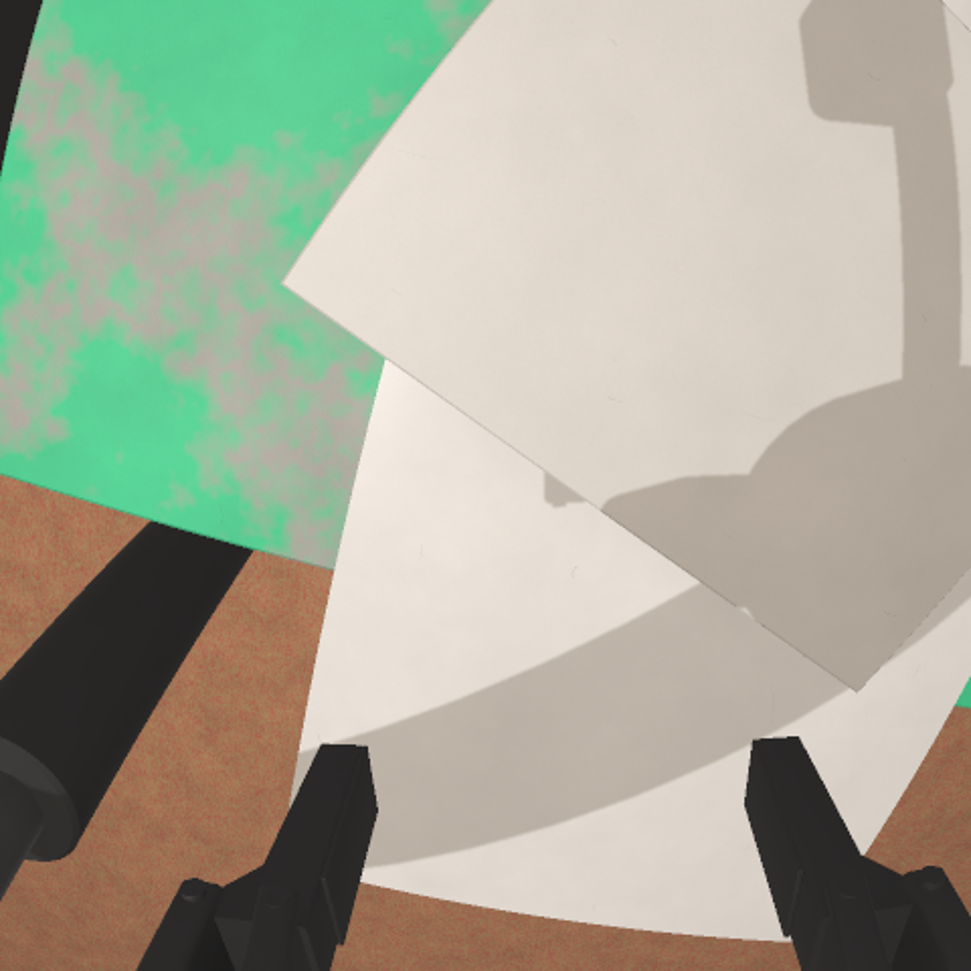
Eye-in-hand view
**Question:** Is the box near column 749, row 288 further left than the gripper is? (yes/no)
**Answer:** no

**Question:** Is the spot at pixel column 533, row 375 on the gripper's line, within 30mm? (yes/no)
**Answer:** no

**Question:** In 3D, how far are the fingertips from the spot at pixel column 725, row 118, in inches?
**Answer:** 6.8in

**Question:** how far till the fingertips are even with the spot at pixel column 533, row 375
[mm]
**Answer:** 89mm

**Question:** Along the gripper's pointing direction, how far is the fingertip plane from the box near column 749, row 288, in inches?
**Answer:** 3.6in

